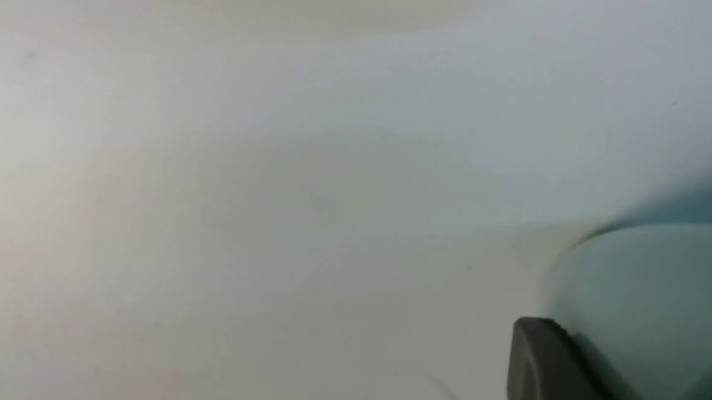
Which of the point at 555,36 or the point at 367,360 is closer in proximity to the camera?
the point at 555,36

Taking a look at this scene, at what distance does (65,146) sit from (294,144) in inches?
2.21

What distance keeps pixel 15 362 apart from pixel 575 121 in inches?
6.39

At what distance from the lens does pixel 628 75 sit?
13.7 centimetres

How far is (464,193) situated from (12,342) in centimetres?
12.8

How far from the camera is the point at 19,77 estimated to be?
13.4 centimetres

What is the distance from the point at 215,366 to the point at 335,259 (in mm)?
46

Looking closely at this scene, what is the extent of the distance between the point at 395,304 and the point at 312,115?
5.6cm

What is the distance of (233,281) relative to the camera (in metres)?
0.149

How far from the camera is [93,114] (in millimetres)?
137

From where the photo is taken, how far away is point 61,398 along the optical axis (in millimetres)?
157

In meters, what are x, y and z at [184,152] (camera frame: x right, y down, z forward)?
(-0.043, -0.012, 0.139)

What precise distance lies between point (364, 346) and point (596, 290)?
0.063m

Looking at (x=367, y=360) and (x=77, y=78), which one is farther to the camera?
(x=367, y=360)

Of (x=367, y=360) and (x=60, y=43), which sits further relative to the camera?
(x=367, y=360)

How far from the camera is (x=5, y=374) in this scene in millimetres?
154

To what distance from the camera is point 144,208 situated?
14.3cm

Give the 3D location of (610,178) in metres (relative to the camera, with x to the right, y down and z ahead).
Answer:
(0.065, -0.006, 0.143)

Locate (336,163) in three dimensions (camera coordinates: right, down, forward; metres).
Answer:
(-0.005, -0.009, 0.141)

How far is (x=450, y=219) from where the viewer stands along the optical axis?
0.477 ft

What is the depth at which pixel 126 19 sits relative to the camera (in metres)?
0.131
